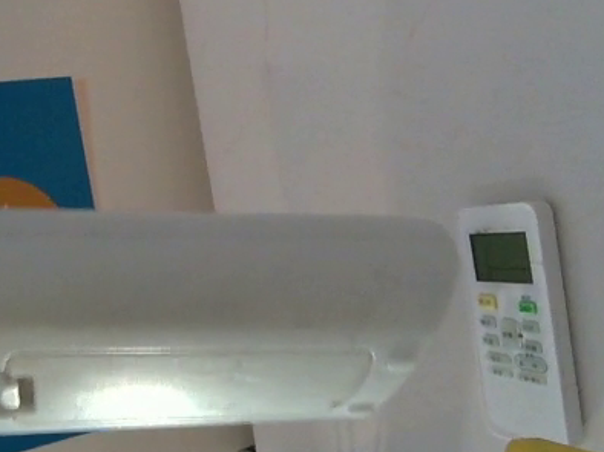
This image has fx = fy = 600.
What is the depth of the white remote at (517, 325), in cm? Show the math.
True span ≈ 5.1 cm
Opposite edges: (474, 332), (566, 319)
Apparent span = √((566 − 474)² + (332 − 319)²) = 93 px
Distance = focal length × true span ÷ apparent span = 600 × 5.1 ÷ 93 = 32.9 cm
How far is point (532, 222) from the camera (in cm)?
29.2
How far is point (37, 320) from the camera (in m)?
0.084
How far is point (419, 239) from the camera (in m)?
0.098
